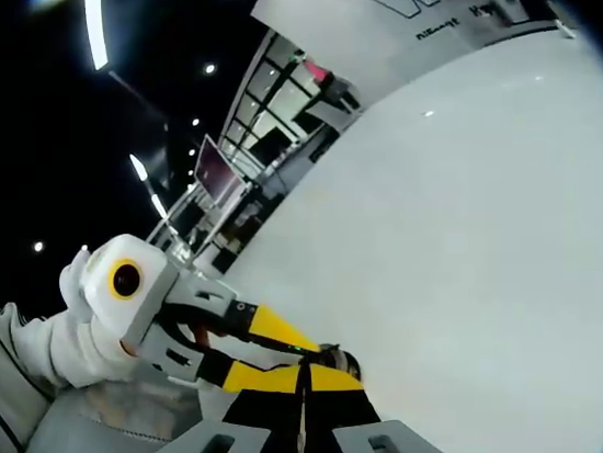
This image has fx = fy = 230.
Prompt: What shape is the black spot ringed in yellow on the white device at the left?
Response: It is round.

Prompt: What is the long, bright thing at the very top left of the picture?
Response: It is a strip light on the ceiling.

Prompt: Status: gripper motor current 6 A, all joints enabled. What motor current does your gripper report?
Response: My gripper reports a motor current of 6 A.

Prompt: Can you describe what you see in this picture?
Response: I see a large white tabletop in a room with a dark ceiling and strip lights, with a second white gripper with yellow-tipped fingers reaching in from the left and meeting my own fingertips at a small dark object.

Prompt: Depth-wise, which is further back, the surface at <456, 348> or the spot near <340, 361>?
Response: The spot near <340, 361>, it's more distant.

